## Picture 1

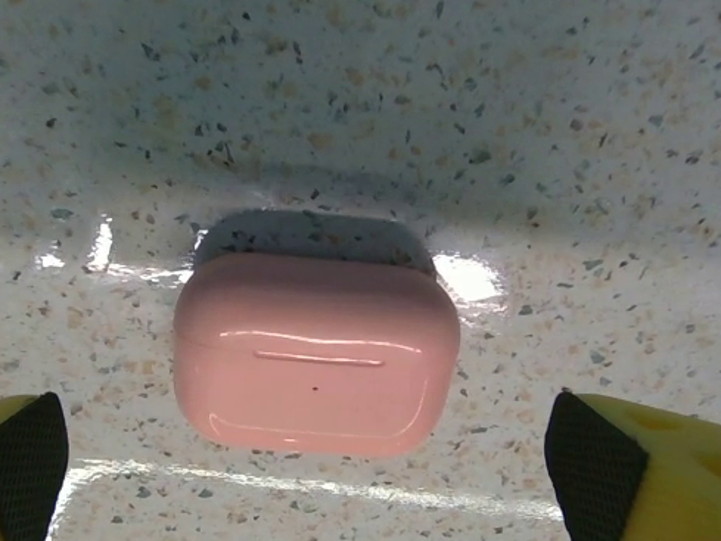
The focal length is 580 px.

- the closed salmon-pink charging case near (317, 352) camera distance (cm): 11.5
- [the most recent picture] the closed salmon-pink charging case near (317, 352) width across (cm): 5.7
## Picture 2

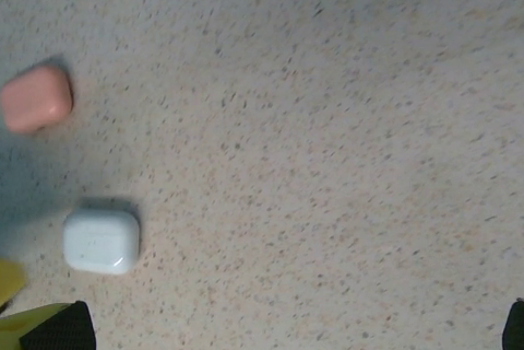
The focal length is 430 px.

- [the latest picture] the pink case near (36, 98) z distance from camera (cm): 31.7
